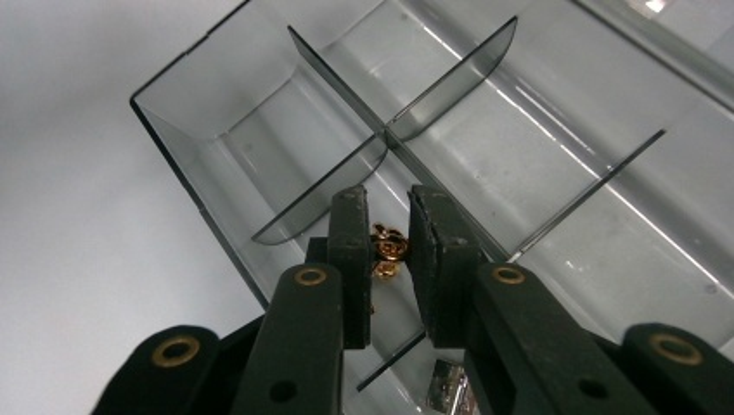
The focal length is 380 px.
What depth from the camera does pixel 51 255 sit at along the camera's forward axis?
17.5 cm

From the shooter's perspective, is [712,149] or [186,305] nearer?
[712,149]

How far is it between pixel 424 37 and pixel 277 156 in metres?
0.080

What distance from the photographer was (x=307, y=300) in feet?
0.203

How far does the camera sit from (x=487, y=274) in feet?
0.220

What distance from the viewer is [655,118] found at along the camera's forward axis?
0.131 meters

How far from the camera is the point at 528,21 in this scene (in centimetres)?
15.2

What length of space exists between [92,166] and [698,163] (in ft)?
0.827

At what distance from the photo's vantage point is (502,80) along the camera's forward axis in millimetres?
147

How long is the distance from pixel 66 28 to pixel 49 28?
0.012 metres

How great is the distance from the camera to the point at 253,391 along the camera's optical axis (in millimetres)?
44

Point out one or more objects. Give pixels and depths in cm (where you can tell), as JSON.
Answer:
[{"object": "small gold fittings", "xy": [386, 248], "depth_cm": 9.1}, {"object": "dividers", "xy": [407, 104]}]

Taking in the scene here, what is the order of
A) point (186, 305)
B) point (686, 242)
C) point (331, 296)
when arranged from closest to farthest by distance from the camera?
point (331, 296)
point (686, 242)
point (186, 305)

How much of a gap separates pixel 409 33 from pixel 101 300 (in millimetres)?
177

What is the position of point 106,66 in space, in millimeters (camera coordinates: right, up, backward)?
(-136, 74, -195)

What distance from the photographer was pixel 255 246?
13.0 cm

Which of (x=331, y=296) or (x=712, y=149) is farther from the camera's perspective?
(x=712, y=149)

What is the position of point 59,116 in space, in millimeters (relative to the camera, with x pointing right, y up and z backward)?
(-159, 47, -194)
